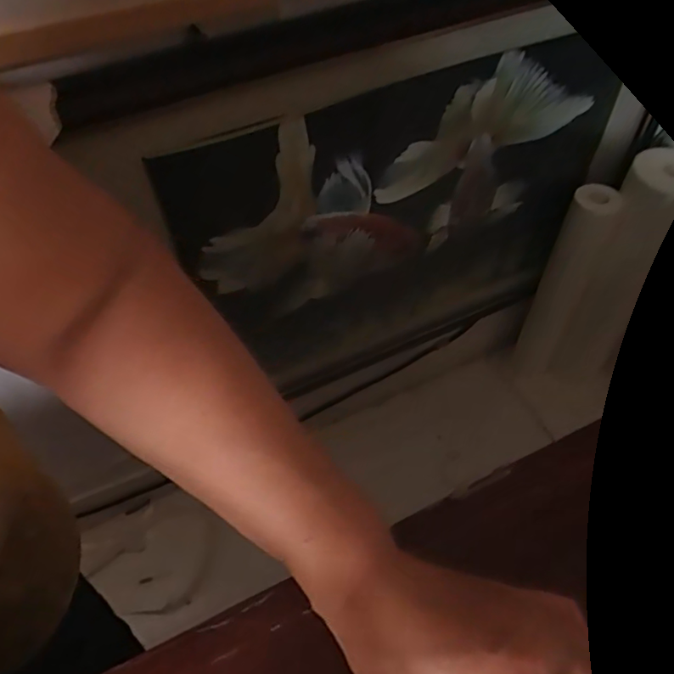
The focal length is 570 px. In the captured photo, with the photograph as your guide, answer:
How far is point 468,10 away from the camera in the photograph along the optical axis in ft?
2.13

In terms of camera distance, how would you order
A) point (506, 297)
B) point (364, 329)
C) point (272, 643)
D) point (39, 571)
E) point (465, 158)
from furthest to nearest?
1. point (506, 297)
2. point (364, 329)
3. point (465, 158)
4. point (39, 571)
5. point (272, 643)

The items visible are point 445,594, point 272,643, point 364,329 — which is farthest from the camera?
point 364,329

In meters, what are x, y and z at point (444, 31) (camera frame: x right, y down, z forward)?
(0.124, -0.352, 0.653)

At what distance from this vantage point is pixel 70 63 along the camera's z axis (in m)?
0.55

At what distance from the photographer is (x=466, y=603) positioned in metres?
0.26

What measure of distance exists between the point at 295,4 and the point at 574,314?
0.90 metres

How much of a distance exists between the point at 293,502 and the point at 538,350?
1.14m

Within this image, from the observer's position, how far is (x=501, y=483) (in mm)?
341

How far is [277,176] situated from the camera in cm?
71.9

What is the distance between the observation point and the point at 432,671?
230mm

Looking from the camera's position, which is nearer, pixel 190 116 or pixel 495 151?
pixel 190 116

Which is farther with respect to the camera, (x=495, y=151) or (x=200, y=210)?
(x=495, y=151)

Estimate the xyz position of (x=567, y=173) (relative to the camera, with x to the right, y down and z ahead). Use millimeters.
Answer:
(379, -269, 932)

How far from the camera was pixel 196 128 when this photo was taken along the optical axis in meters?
0.60

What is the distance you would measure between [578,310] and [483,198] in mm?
438

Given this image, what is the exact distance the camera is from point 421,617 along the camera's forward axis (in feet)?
0.80

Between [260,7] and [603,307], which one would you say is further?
[603,307]

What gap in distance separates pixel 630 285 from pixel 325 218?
2.271ft

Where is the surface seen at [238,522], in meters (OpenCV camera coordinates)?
(-0.047, 0.090, 0.273)

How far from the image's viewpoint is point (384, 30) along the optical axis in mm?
609

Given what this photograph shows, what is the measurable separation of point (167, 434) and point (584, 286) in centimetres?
107.6

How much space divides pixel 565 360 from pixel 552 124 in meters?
0.61
